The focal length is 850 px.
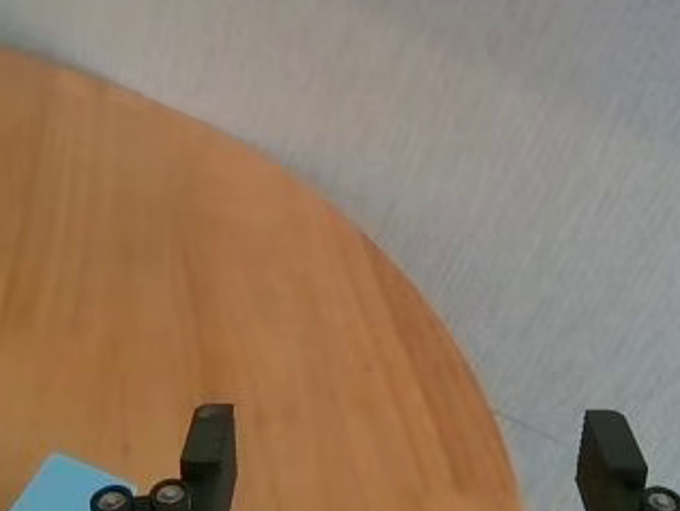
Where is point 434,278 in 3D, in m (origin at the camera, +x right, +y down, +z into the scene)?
(0.065, 0.015, 0.584)

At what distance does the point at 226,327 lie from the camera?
16.06 inches

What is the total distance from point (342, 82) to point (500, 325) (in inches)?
7.78

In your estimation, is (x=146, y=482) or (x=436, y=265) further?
(x=436, y=265)

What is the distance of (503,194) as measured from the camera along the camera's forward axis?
1.786 ft

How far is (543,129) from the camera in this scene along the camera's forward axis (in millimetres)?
519

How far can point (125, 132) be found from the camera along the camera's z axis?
0.535 m

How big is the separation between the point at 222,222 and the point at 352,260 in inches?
3.10

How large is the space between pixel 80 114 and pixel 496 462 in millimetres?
332

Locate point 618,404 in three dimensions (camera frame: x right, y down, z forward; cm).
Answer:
(19.2, 10.2, 58.5)

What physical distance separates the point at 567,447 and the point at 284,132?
0.301m

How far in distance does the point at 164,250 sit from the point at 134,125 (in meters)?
0.135

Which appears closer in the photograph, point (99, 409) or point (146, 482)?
point (146, 482)

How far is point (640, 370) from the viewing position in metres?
0.571

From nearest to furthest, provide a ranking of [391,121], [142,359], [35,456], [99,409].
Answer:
[35,456] → [99,409] → [142,359] → [391,121]

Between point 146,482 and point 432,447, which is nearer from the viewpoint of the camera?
point 146,482

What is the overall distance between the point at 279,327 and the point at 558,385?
25.6 centimetres

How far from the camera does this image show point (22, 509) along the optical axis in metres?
0.258

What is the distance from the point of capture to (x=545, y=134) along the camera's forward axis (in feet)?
1.704

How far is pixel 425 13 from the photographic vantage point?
50.9cm

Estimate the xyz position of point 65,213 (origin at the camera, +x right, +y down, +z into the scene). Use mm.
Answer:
(-143, -22, 442)

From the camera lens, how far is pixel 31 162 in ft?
1.546

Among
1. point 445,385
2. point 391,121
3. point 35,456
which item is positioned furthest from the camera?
point 391,121
